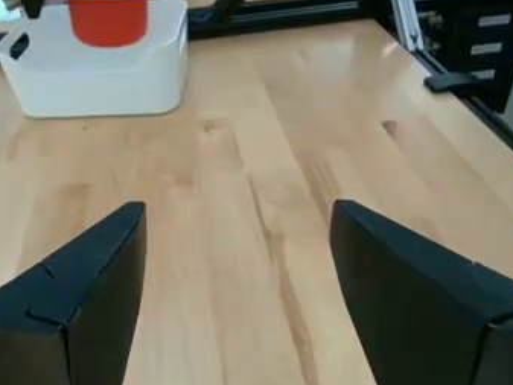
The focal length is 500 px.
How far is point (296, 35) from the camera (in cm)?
65.7
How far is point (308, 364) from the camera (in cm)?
28.5
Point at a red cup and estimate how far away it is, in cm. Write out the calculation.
Pixel: (108, 19)
Edges: (71, 23), (147, 18)
Apparent size = √((147 − 71)² + (23 − 18)²) = 76 px
True size ≈ 7.7 cm
Distance = focal length × true size / apparent size = 500 × 7.7 / 76 = 50.7 cm
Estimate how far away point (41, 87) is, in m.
0.51
